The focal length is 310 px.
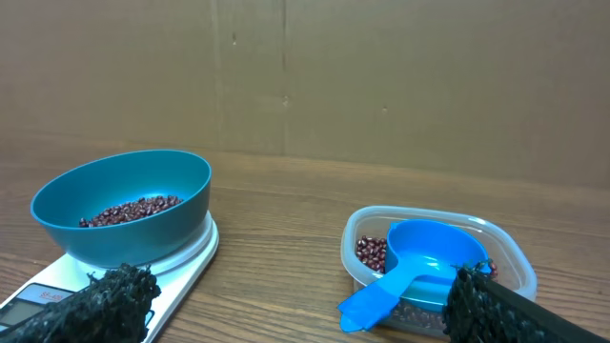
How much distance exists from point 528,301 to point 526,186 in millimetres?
586

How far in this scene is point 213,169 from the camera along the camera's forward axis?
0.59 meters

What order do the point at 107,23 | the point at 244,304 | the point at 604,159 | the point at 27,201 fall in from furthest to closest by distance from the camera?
the point at 107,23, the point at 604,159, the point at 27,201, the point at 244,304

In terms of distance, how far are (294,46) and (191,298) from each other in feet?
1.45

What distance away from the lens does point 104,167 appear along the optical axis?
0.37 m

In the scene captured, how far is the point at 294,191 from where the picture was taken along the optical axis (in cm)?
51.4

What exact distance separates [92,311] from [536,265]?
444mm

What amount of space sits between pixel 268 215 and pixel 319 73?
0.28 meters

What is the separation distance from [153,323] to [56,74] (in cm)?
69.2

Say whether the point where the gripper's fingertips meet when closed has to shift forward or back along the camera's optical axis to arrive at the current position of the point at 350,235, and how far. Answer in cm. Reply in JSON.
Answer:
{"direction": "forward", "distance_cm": 19.8}

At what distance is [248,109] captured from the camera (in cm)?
62.3

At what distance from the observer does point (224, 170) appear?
0.59m

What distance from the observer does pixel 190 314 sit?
296 mm

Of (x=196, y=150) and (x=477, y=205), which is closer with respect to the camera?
(x=477, y=205)

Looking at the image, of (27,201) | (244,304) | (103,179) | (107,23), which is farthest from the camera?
(107,23)

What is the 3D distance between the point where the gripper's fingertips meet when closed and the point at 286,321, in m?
0.22

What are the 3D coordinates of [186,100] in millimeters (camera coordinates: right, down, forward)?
(-243, -146, 645)

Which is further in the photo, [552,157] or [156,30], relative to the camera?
[156,30]

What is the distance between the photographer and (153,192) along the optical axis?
40.4 centimetres

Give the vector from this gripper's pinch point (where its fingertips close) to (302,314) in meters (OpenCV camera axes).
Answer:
(0.000, 0.105, 0.203)

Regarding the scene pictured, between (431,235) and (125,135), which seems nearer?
(431,235)

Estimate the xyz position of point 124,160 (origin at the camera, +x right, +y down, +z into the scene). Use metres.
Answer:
(-0.223, -0.012, 0.386)

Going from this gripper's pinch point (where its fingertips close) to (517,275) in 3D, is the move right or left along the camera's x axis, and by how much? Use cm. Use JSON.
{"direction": "right", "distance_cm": 18.6}

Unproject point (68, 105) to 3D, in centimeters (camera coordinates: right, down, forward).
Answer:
(-54.7, -15.1, 71.4)

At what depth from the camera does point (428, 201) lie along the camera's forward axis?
49.1 cm

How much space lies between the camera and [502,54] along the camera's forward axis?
1.616 feet

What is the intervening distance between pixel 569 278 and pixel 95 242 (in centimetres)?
48.6
